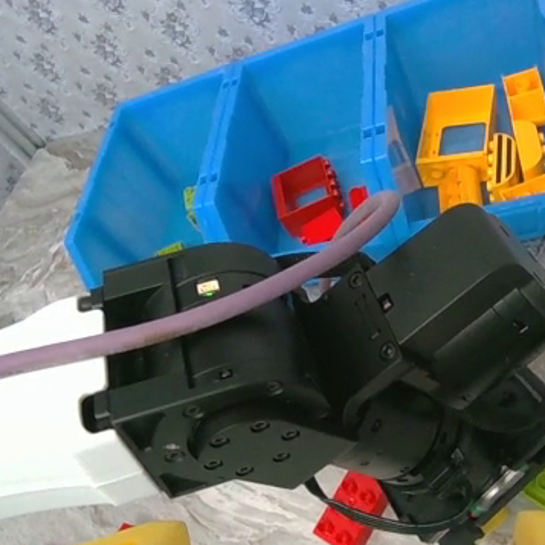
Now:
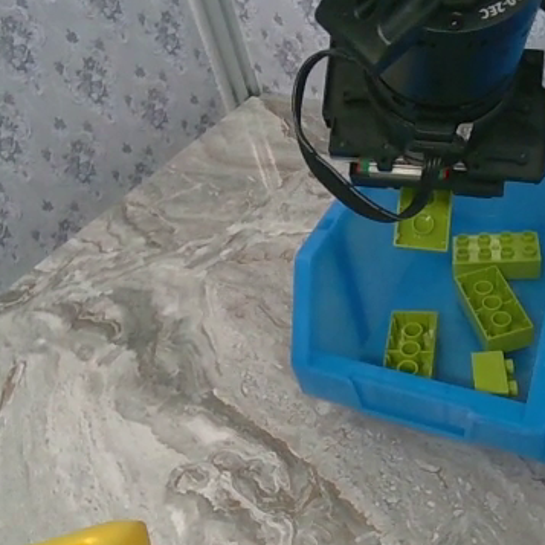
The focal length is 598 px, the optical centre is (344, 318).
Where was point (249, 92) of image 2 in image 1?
[36, 146]
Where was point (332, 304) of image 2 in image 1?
[106, 262]
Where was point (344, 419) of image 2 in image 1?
hidden
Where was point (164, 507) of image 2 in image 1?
hidden
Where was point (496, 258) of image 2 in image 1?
hidden
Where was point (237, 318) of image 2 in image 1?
hidden
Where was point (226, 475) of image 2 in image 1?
hidden
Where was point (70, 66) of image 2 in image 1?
out of view
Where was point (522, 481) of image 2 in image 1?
hidden
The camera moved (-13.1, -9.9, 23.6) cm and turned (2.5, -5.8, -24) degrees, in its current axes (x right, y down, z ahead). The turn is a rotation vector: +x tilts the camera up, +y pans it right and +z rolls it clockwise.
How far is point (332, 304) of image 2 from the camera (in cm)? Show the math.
Same point in image 1: (106, 262)
Lens distortion: small
With the camera's turn undone = (106, 262) rotated by (-2.5, 5.8, 24) degrees = (209, 213)
Disparity in x = 209 - 332 = -123 px
Pixels from centre = 209 - 344 = -135 px
Depth = (focal length · move right - pixels from centre · move ahead) / disparity = (598 · (-13.1) - (-135) · 23.6) / (-123) = (-7833.8 - (-3186)) / (-123) = -4647.8 / (-123) = 37.8 cm
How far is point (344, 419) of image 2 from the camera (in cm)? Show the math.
Same point in image 1: hidden, so can't triangulate
Depth by eye ≈ 39.5 cm
